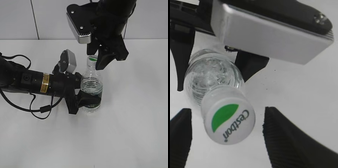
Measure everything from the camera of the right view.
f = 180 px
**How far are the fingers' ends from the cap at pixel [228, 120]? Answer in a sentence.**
The separation between the fingertips and the cap at pixel [228, 120] measures 0.005 m.

